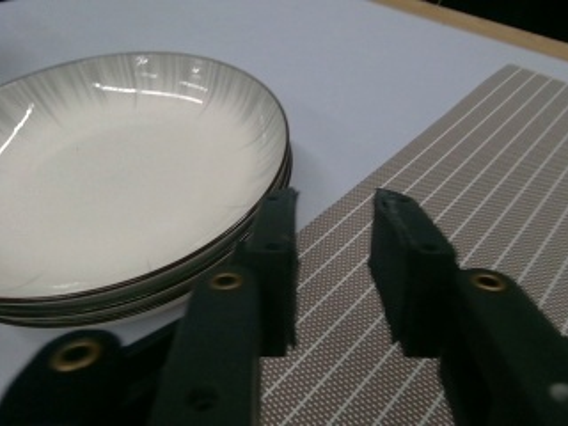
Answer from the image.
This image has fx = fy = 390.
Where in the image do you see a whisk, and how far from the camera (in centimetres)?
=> No whisk in this image
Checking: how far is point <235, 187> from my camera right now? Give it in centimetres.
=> 22.0
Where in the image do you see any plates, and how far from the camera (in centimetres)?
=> <105, 167>, 24.2 cm
